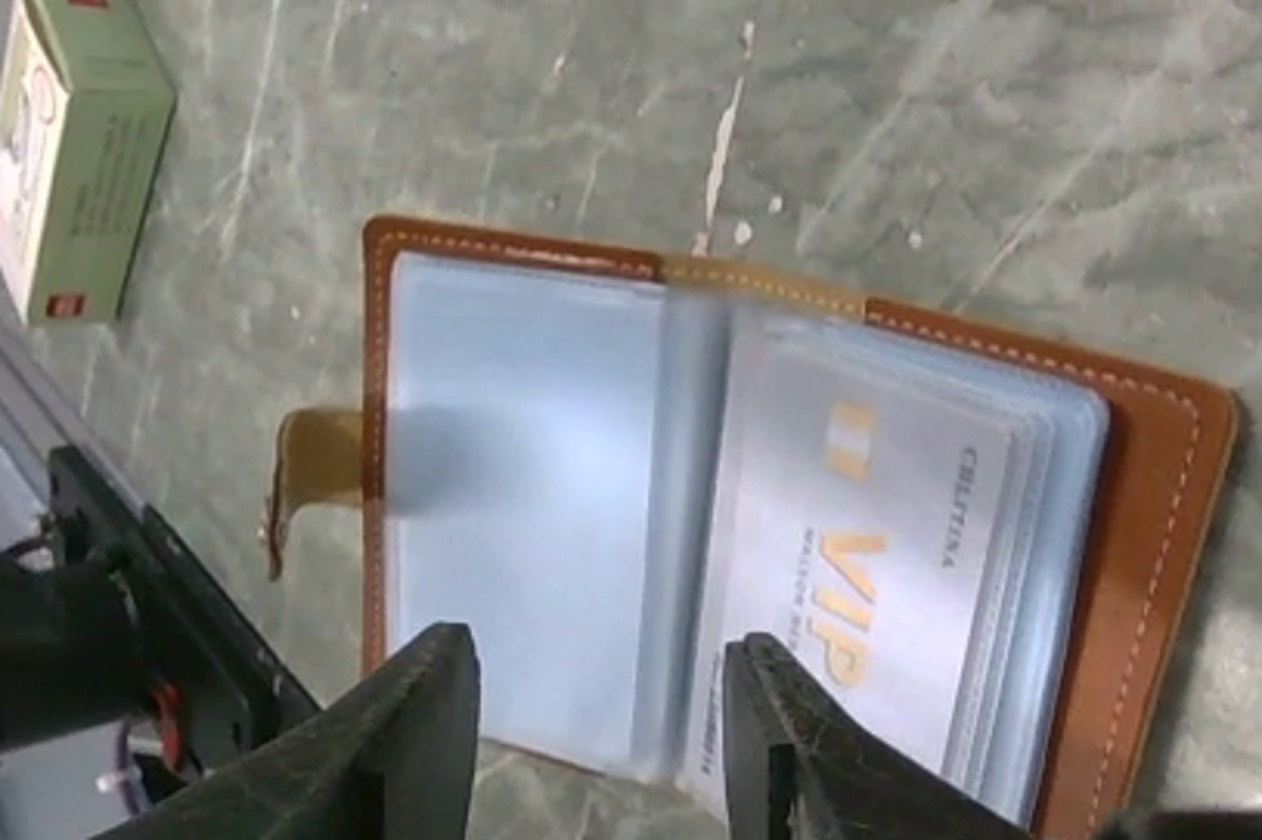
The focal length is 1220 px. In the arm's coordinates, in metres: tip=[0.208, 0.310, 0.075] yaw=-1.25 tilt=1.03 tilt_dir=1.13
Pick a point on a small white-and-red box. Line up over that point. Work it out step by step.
Small white-and-red box: pixel (75, 137)
Going straight down, the gripper lands at: (894, 561)
Error right in the image: about -0.300 m
Error up in the image: about 0.069 m
Image right, in the arm's axes = (cos(yaw), sin(yaw)) = (cos(-1.25), sin(-1.25)) = (0.315, -0.949)
Image up, in the arm's axes = (-sin(yaw), cos(yaw)) = (0.949, 0.315)
Move = error right * image right + error up * image up = -0.300 * (0.315, -0.949) + 0.069 * (0.949, 0.315) = (-0.029, 0.306) m
New position = tip + move = (0.208, 0.310) + (-0.029, 0.306) = (0.179, 0.616) m
Length of the move = sqrt((-0.029)^2 + 0.306^2) = 0.307 m
Lined up already (within 0.02 m)? 0.307 >= 0.02, so no
